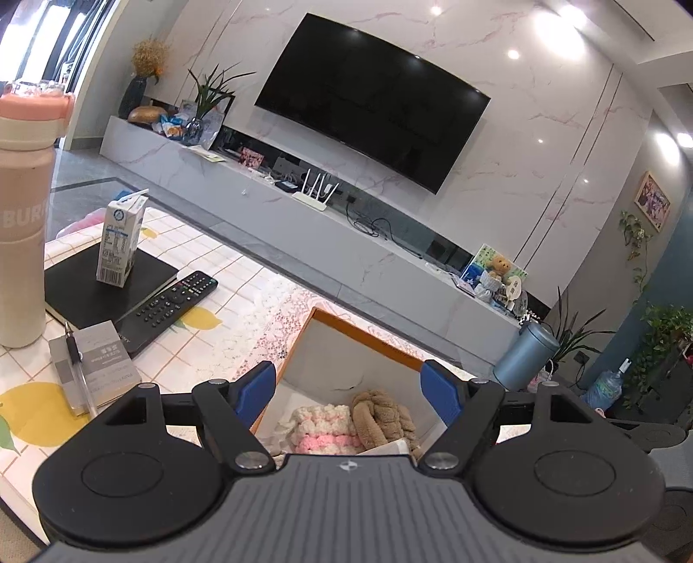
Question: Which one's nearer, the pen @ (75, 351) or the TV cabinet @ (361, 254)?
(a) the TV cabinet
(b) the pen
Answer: (b) the pen

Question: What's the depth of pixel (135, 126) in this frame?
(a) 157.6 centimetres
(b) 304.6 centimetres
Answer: (a) 157.6 centimetres

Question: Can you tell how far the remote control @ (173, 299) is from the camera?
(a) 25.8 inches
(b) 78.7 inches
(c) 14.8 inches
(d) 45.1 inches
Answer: (c) 14.8 inches

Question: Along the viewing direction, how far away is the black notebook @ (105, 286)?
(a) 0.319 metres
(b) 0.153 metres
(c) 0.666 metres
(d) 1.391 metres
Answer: (a) 0.319 metres

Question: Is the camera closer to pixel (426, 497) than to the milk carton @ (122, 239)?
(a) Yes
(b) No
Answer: (a) Yes

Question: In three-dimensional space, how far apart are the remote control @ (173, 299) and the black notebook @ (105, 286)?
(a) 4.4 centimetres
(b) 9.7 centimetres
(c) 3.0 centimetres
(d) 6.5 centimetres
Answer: (b) 9.7 centimetres

